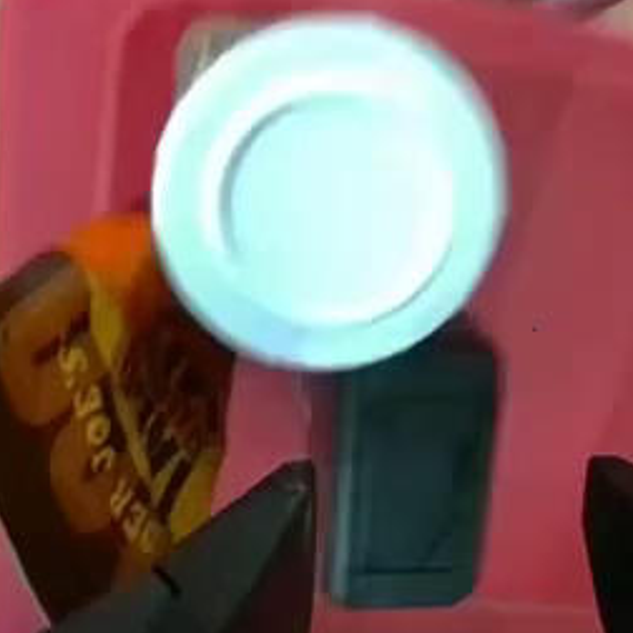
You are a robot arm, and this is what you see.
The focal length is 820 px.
narrower than 6 cm, the white lid?

yes

Camera-to-orange-brown packet range? A rough figure will do.

12 cm

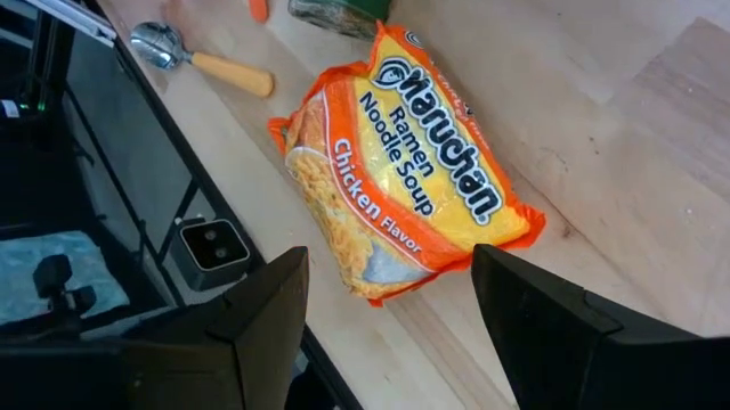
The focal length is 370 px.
Camera-to-wooden-handled spoon range? A rough figure will do.

31 cm

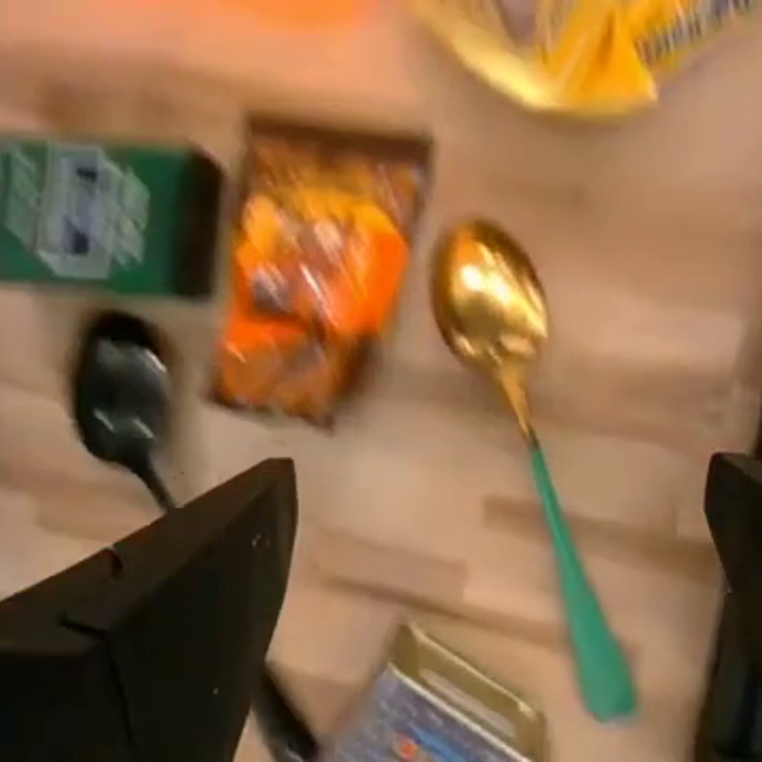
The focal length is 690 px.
Camera-to-gold spoon range? A rough figure will do.

26 cm

